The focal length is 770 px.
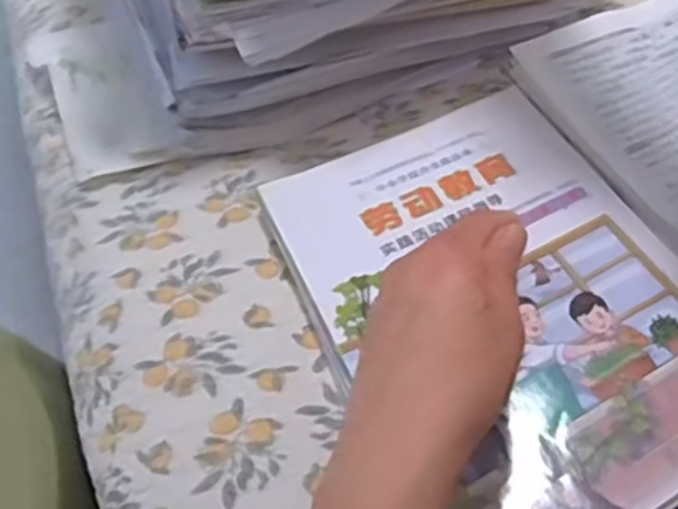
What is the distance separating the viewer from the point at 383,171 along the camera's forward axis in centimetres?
47.6

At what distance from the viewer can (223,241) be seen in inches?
18.94

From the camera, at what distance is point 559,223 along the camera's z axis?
434 mm

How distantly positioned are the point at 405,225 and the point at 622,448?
0.17m

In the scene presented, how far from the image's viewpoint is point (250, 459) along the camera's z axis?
0.40m

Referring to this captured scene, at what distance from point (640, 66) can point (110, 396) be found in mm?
375

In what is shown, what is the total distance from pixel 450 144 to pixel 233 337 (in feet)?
0.56

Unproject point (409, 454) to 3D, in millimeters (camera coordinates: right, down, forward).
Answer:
(26, 65, 277)

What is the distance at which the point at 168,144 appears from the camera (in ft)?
1.71

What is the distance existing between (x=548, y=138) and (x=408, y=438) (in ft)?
0.85

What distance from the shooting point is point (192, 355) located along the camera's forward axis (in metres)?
0.44

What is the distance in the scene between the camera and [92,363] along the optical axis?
1.506 ft

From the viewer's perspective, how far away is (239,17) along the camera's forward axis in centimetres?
46.5

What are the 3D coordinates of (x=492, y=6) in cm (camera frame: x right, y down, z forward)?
(11.2, -18.0, 52.6)

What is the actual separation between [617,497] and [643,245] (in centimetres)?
13.6

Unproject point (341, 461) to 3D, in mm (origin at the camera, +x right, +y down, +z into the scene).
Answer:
(4, 70, 291)

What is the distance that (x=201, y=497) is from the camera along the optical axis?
0.39m

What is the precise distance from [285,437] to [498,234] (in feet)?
0.47
